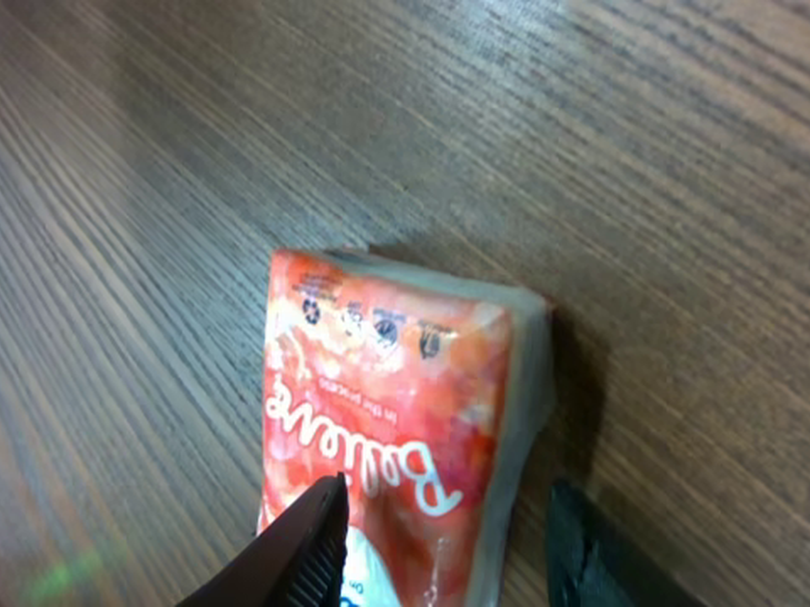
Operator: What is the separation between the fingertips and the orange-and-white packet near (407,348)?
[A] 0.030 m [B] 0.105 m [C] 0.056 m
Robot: [A]
